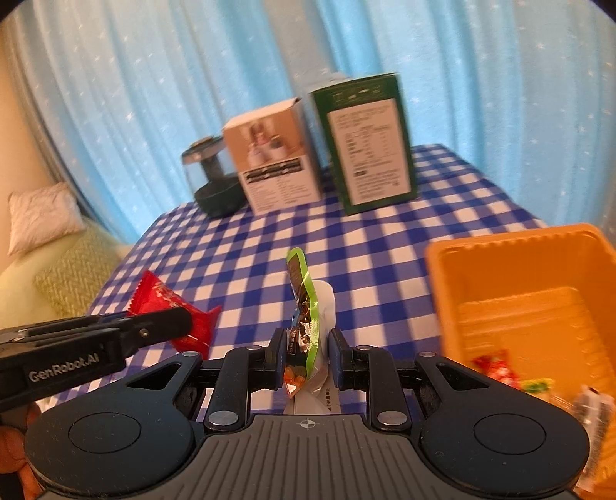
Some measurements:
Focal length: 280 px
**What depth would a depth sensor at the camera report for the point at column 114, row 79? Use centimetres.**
69.7

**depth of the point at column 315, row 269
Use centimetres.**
38.1

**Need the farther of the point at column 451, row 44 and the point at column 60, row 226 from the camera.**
point at column 60, row 226

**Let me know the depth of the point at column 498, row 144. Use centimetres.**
58.9

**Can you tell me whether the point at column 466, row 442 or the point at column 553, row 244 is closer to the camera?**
point at column 466, row 442

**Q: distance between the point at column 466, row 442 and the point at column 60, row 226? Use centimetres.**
152.7

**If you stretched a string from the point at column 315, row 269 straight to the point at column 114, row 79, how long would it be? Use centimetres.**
102.1

